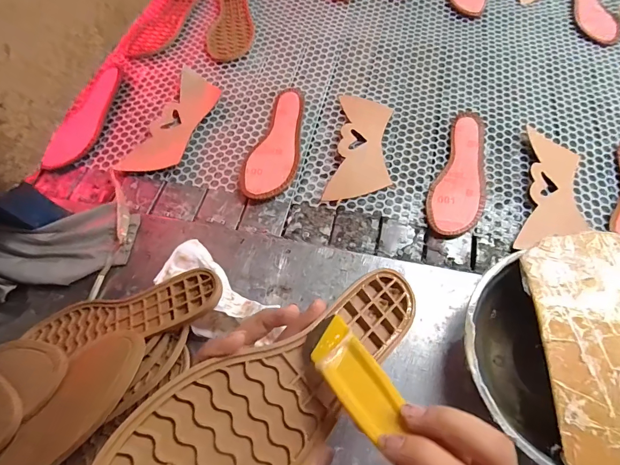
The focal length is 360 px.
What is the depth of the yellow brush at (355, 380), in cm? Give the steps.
Opposite edges: (321, 321), (404, 433)
True span across the view ≈ 8.7 cm
Span in pixels = √((404 − 321)² + (433 − 321)²) = 139 px
Depth = focal length × true span / span in pixels = 360 × 8.7 / 139 = 22.5 cm
